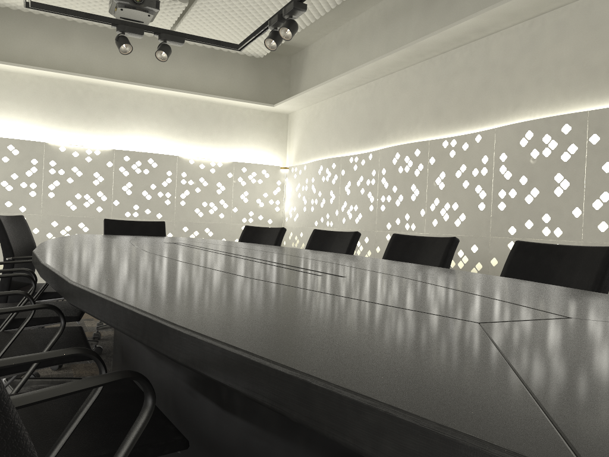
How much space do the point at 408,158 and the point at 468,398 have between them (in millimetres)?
3744

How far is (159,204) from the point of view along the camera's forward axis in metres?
5.20

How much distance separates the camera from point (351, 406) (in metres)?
0.37

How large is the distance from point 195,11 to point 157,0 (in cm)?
55

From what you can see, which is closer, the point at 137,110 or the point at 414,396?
the point at 414,396

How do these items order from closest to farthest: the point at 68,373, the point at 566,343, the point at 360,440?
the point at 360,440
the point at 566,343
the point at 68,373

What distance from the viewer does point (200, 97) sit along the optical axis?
5366 millimetres

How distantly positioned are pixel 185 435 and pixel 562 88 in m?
2.62

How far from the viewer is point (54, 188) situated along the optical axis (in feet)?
15.6

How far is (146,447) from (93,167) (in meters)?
4.47

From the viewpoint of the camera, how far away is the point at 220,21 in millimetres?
4551

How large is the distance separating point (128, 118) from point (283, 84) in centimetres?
175

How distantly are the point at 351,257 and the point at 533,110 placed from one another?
164 centimetres

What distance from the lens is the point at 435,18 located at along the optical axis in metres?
3.78

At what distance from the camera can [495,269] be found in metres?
3.11

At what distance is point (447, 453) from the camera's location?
308mm

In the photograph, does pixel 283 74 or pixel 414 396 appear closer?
pixel 414 396

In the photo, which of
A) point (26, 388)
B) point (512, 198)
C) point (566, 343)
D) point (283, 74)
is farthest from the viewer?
point (283, 74)

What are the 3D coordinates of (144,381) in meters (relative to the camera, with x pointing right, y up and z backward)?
(-0.21, -0.21, -0.71)

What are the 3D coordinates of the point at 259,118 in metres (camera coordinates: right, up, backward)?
(-0.50, 1.21, -5.80)

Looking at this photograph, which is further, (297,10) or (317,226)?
(317,226)

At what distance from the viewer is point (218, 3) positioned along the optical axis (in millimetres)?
4160

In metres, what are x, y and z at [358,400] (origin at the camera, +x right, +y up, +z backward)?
(0.04, -0.12, -0.36)
